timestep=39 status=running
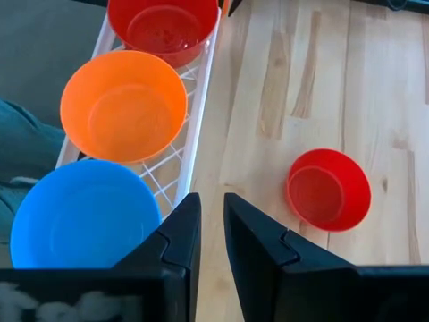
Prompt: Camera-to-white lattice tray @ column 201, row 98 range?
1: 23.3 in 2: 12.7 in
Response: 2

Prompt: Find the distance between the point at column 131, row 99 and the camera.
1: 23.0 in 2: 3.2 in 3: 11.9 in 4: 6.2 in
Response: 3

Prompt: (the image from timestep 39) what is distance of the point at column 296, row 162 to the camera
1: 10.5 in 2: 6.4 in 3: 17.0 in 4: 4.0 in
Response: 3

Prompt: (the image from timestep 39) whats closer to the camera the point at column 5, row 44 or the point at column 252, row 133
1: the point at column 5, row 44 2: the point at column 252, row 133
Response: 2

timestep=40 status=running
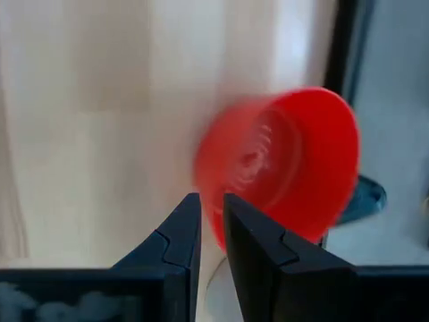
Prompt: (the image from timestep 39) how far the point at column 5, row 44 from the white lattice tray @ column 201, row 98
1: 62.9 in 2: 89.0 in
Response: 1

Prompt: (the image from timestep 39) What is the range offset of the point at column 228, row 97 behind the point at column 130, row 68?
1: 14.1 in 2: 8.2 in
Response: 2

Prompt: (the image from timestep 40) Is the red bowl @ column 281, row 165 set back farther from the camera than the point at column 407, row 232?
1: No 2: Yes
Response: 1

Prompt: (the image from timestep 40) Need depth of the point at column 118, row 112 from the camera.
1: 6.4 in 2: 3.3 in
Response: 1

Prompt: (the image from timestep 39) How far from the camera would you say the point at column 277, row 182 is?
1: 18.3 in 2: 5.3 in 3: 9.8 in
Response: 1

